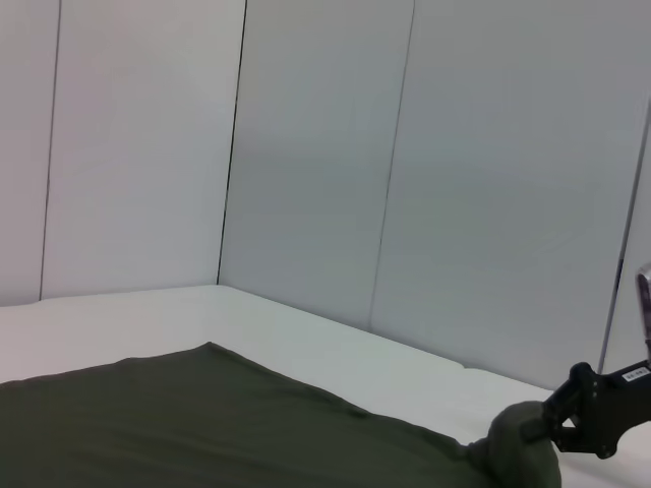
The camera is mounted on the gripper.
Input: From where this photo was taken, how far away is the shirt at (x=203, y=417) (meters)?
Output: 0.634
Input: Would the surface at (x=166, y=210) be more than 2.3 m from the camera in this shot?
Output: no
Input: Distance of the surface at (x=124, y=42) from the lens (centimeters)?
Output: 101.7
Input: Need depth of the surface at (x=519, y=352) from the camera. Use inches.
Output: 35.9
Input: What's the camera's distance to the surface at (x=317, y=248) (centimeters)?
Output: 112.6
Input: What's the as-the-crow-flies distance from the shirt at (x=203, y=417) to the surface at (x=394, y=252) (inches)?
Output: 19.5
